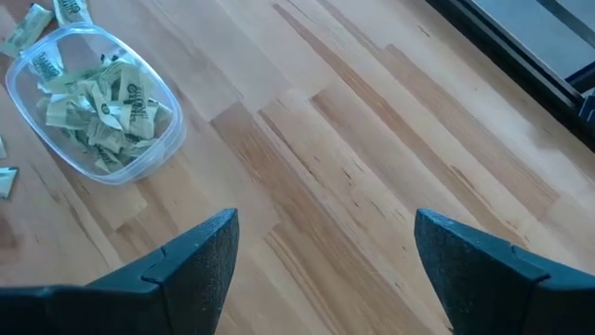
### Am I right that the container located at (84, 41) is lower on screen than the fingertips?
No.

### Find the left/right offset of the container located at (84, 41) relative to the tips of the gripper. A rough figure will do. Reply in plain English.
Approximately 239 mm to the left.

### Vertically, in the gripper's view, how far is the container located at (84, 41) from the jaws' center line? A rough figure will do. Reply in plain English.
70 mm up relative to the gripper axis.

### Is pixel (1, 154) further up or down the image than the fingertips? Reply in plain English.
In the image, pixel (1, 154) appears further up.

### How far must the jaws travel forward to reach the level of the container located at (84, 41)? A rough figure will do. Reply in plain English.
Close to 241 mm.

